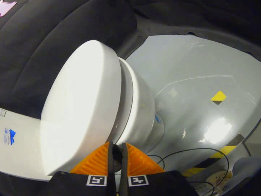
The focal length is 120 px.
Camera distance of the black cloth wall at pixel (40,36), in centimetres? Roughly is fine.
It's about 42 centimetres away.
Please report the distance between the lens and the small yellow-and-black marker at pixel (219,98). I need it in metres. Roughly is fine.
The small yellow-and-black marker at pixel (219,98) sits about 0.32 metres away.
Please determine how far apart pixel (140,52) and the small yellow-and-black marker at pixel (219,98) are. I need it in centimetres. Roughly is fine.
Estimated: 56 centimetres.
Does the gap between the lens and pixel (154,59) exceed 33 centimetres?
yep
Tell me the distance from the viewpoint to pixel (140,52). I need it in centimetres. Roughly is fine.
I'd say 71 centimetres.
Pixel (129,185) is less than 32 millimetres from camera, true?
nope
